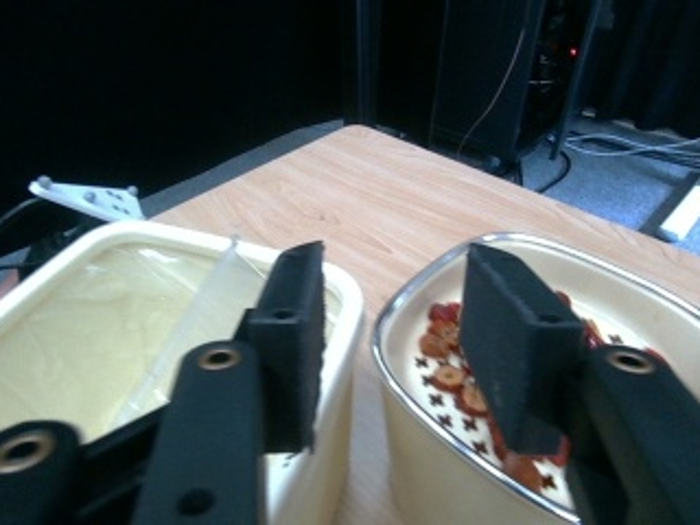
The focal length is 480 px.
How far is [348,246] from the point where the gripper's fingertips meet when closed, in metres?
0.370

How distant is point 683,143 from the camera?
1696mm

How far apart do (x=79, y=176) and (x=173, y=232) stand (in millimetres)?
1076

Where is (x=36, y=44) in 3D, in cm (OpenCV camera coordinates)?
(-64.2, -44.5, 95.9)

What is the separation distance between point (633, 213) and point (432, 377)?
5.251 ft

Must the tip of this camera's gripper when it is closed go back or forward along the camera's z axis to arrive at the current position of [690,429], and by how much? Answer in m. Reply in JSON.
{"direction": "back", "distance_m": 0.057}

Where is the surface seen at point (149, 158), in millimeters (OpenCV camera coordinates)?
(-535, -278, 1263)

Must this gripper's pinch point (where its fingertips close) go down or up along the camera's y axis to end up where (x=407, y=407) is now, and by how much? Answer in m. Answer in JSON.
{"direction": "down", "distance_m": 0.053}

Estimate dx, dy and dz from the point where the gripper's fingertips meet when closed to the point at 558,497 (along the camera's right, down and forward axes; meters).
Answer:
(0.075, 0.087, 0.076)

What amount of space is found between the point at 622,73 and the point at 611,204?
0.655m

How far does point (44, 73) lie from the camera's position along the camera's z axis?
995mm

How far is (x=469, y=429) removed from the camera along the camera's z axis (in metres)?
0.212

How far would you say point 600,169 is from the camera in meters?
1.756

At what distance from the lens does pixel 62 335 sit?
24.3cm

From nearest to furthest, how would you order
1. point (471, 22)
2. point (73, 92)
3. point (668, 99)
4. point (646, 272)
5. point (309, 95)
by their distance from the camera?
point (646, 272), point (73, 92), point (471, 22), point (309, 95), point (668, 99)

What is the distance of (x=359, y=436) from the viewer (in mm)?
324

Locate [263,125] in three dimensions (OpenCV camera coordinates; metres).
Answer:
(-0.269, -0.426, 1.477)

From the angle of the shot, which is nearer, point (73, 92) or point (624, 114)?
point (73, 92)

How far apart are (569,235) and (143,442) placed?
49.7 cm

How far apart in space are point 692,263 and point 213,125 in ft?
3.989

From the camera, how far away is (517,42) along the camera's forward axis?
135.5 cm

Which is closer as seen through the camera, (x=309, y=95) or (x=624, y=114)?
(x=309, y=95)

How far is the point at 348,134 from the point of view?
0.676 meters

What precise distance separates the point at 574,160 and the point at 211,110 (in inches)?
52.75

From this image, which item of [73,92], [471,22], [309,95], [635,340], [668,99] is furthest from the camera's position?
[668,99]

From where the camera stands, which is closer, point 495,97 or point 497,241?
point 497,241

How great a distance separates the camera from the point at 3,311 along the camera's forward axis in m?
0.212
